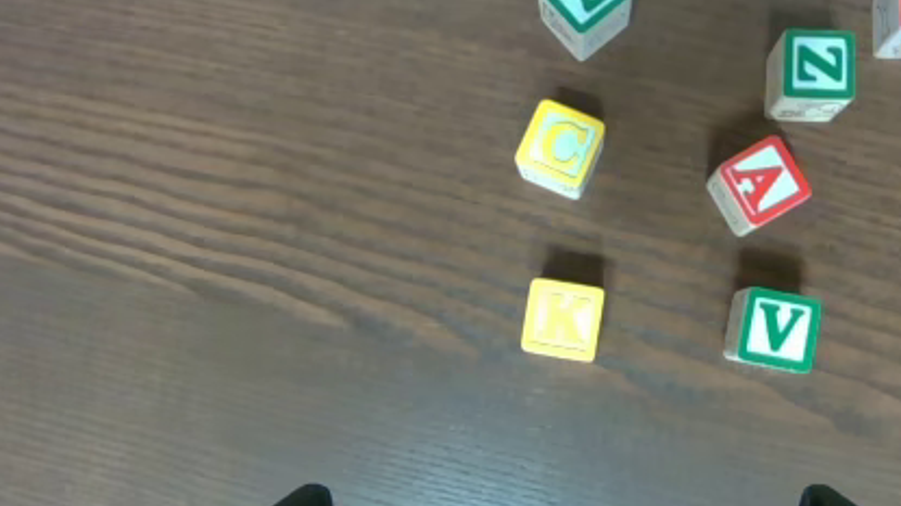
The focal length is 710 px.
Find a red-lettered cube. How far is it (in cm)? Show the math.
Location: (756, 187)
Endpoints: (739, 154), (775, 218)
Apparent size = √((775 - 739)² + (218 - 154)²) = 73 px
Real size ≈ 3.0 cm
Depth = focal length × real size / apparent size = 710 × 3.0 / 73 = 29.2 cm
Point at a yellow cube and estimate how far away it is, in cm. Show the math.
Location: (559, 324)
Endpoints: (557, 357), (569, 282)
Apparent size = √((569 - 557)² + (357 - 282)²) = 76 px
Real size ≈ 3.1 cm
Depth = focal length × real size / apparent size = 710 × 3.1 / 76 = 29.0 cm
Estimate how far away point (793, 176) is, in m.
0.288
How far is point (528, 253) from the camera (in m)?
0.320
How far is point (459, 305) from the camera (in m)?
0.319
